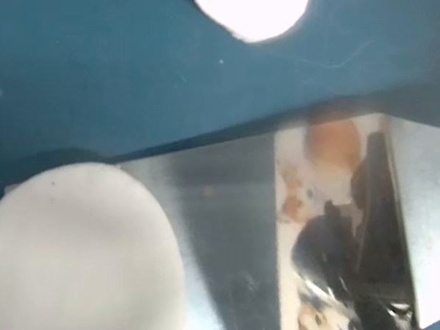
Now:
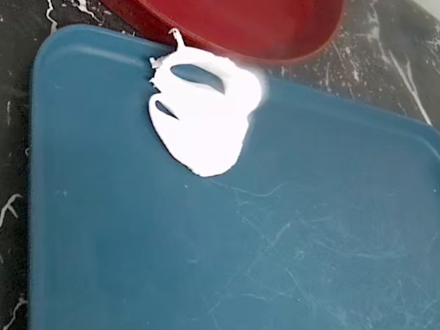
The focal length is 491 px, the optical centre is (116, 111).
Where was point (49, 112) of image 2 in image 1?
out of view
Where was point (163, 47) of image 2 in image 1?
out of view
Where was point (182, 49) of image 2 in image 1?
out of view
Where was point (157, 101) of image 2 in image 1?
out of view
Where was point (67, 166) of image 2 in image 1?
[4, 38]
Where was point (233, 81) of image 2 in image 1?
out of view
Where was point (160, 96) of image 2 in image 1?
out of view
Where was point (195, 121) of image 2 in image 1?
out of view
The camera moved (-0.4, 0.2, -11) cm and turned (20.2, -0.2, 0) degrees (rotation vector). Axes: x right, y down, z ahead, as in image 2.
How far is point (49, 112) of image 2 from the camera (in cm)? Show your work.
Match in image 1: out of view, so can't triangulate
Depth by eye ≈ 23.2 cm
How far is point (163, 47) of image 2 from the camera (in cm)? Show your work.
Match in image 1: out of view, so can't triangulate
Depth by eye ≈ 27.7 cm
